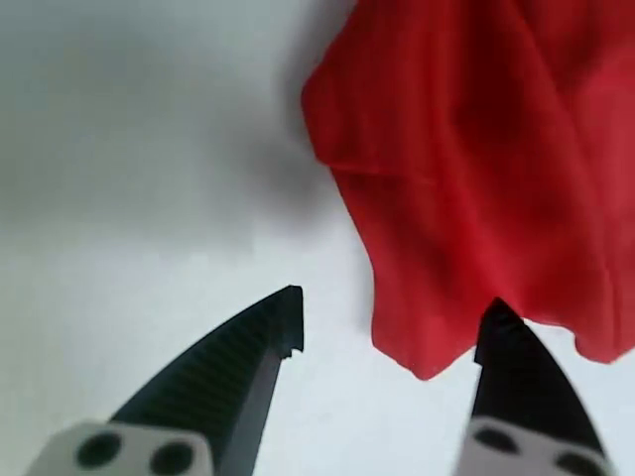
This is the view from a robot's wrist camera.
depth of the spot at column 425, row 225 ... 14.5 cm
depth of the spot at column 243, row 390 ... 9.1 cm
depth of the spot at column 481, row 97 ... 13.8 cm
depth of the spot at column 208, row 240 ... 13.7 cm
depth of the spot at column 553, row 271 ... 15.8 cm
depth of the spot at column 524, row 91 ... 13.6 cm
